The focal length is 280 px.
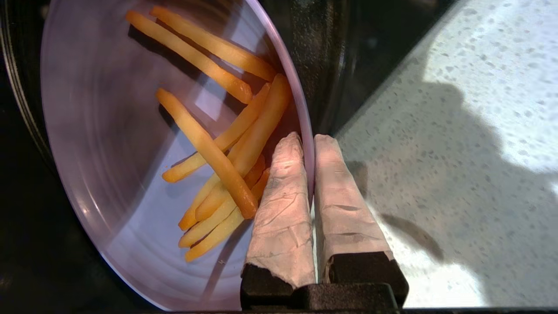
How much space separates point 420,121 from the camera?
0.184 metres

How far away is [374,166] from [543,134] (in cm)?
9.5

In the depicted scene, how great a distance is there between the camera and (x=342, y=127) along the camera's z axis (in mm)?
206

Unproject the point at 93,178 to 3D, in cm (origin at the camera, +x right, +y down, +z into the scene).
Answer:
(-14.6, 1.3, 21.8)

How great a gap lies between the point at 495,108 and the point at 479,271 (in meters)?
0.106

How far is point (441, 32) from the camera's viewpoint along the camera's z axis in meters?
0.169

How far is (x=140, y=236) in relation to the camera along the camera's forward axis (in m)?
0.219

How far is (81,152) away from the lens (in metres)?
0.214

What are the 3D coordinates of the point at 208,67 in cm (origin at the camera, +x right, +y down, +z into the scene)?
(-4.2, -5.5, 16.6)

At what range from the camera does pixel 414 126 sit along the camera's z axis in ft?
0.610

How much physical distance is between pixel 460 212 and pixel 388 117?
0.078m

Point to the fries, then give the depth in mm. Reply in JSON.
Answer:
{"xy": [215, 151], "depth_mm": 155}

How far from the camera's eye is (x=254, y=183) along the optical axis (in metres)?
0.156

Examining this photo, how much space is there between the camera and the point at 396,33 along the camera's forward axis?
0.579 feet

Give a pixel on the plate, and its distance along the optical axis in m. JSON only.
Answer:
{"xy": [96, 130], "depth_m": 0.215}

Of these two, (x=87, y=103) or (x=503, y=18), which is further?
(x=87, y=103)

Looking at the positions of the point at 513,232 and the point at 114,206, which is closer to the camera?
the point at 513,232

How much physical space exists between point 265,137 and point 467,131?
4.98 inches

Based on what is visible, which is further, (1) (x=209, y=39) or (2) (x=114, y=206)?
(2) (x=114, y=206)
